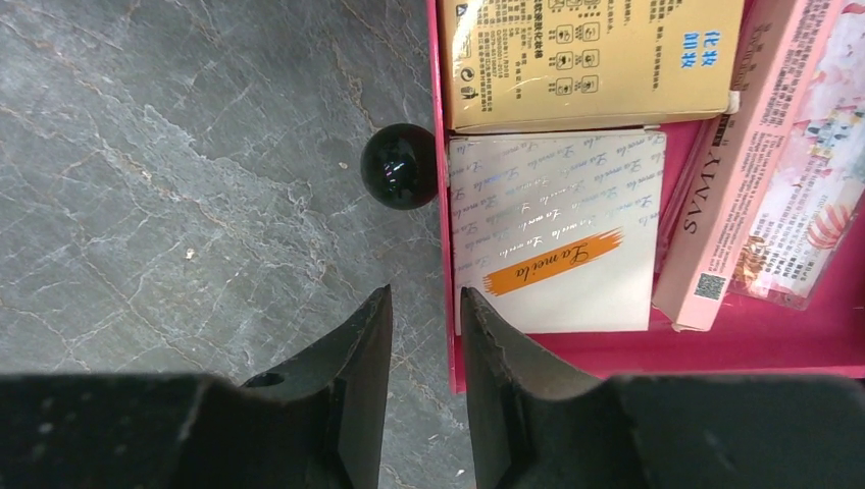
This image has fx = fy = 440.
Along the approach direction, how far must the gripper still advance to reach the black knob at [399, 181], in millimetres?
It's 31 millimetres.

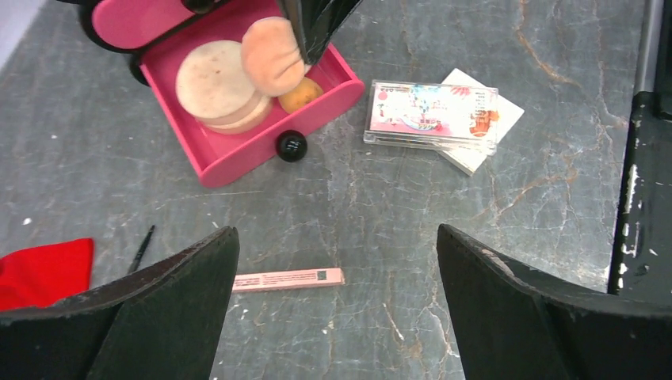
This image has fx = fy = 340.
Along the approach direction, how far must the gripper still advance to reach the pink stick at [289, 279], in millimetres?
It's 47 millimetres.

